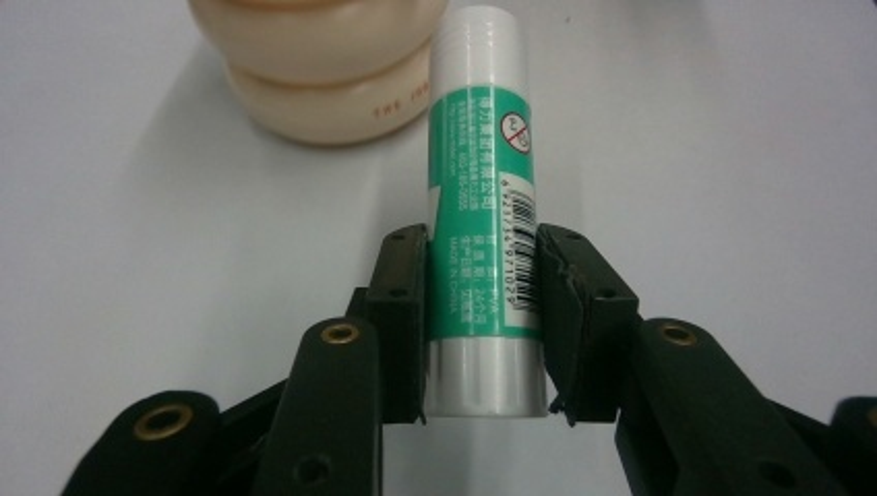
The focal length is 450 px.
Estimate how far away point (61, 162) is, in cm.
20.5
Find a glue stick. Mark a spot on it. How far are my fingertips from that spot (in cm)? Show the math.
Where the fingertips would meet: pixel (476, 278), depth ≈ 11.4 cm
Glue stick: pixel (485, 383), depth ≈ 7.5 cm
Forward = object depth − fingertip depth = 7.5 − 11.4 = -3.9 cm
Right of the fingertips ≈ -0.2 cm
Down from the fingertips ≈ 1.5 cm
Distance = √(forward² + right² + down²) = √((-3.9)² + (-0.2)² + 1.5²) = 4.2 cm
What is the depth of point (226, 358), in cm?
15.6
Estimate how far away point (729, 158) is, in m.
0.19
